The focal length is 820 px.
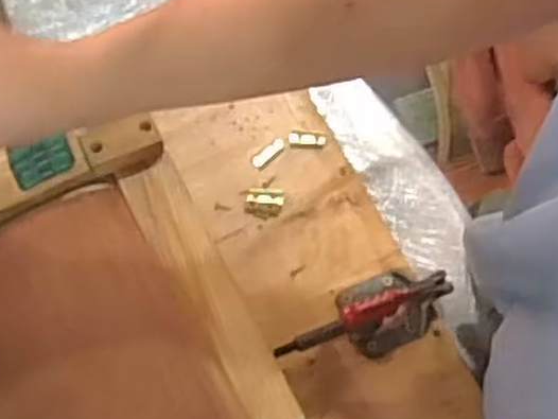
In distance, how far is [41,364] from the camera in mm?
548

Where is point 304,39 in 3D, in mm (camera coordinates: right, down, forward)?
(12, -85, 419)

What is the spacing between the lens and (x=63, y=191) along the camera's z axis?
0.606m

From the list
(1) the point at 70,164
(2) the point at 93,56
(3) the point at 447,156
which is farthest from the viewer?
(3) the point at 447,156

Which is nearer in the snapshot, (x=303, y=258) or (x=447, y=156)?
(x=303, y=258)

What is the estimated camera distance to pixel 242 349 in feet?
1.896

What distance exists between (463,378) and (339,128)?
232 millimetres

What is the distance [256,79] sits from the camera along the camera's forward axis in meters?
0.440

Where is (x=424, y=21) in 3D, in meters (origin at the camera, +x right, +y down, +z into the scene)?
(0.070, -0.091, 0.412)

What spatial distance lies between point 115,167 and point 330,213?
176 millimetres

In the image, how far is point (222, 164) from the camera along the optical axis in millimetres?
670

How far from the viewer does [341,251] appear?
2.165 ft

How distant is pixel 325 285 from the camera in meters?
0.650

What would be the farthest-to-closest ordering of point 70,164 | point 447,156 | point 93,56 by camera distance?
point 447,156, point 70,164, point 93,56

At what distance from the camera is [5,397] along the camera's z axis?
0.542m

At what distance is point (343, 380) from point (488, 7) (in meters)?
0.316

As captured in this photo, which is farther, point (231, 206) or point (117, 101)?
point (231, 206)

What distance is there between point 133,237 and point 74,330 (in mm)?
85

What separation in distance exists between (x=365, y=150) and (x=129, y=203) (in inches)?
8.57

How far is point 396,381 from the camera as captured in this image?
0.625 metres

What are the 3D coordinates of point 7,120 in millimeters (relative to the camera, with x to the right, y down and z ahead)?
(-141, -46, 418)

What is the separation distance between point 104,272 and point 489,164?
3.274 feet
